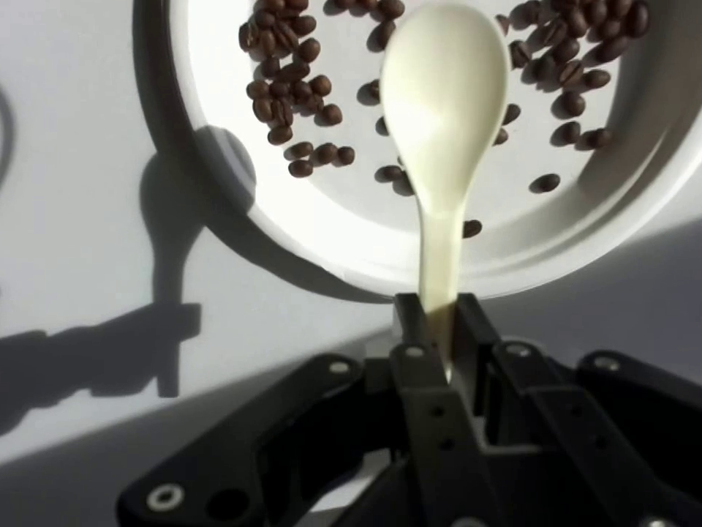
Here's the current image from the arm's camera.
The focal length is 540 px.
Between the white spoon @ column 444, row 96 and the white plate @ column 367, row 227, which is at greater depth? white plate
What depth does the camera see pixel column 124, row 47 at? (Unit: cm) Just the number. 24.1
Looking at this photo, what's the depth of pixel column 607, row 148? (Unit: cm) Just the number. 22.9
